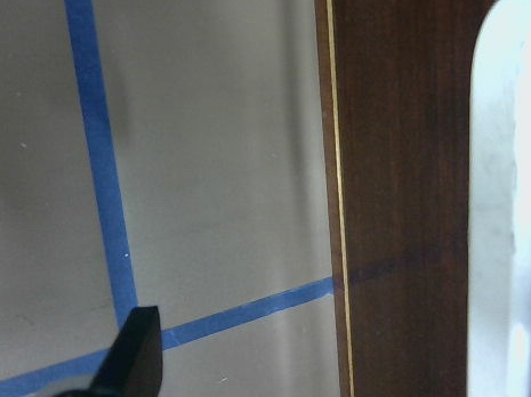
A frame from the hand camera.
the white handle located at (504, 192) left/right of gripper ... right
